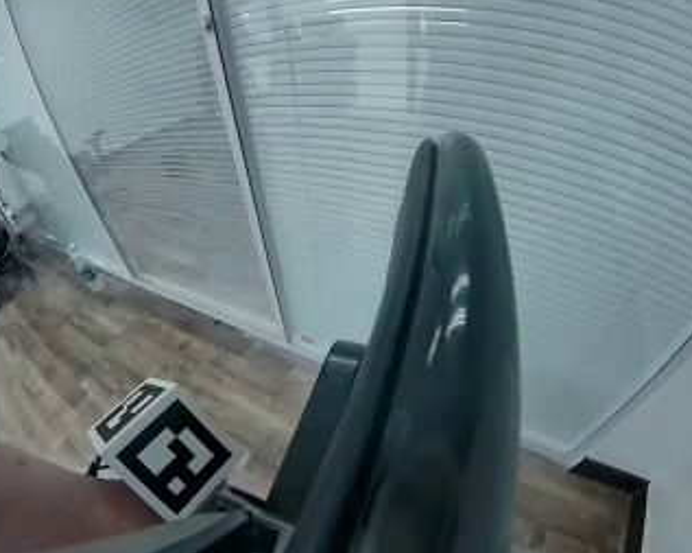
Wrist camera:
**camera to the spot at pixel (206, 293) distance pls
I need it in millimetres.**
Roughly 1483 millimeters.

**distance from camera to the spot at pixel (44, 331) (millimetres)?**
1538 millimeters from the camera.

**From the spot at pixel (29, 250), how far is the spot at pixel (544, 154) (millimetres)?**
approx 3845 millimeters

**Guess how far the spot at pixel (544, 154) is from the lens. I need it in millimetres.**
Depth: 562 millimeters.

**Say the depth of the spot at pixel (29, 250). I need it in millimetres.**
Maybe 2430 millimeters.

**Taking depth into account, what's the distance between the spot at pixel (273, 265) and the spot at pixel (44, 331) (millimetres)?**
My estimate is 1682 millimeters.

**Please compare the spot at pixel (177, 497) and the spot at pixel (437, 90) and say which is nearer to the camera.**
The spot at pixel (177, 497), it seems.

